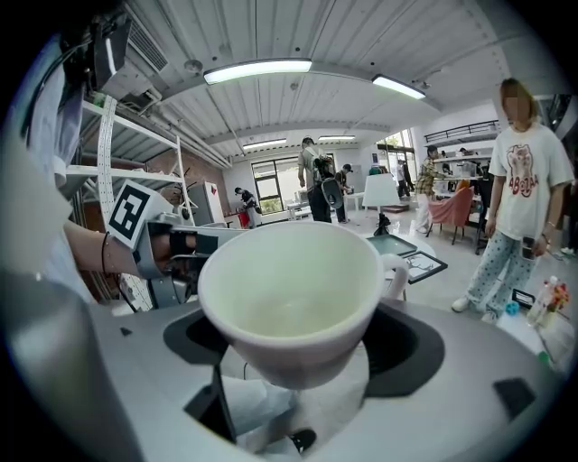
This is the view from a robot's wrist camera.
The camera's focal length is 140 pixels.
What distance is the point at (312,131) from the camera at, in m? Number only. 3.456
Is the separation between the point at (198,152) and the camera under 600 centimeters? yep
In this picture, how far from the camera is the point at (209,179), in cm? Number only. 343.0
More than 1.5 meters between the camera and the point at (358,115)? yep
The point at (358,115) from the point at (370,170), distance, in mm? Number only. 2569
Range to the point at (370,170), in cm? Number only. 477.3
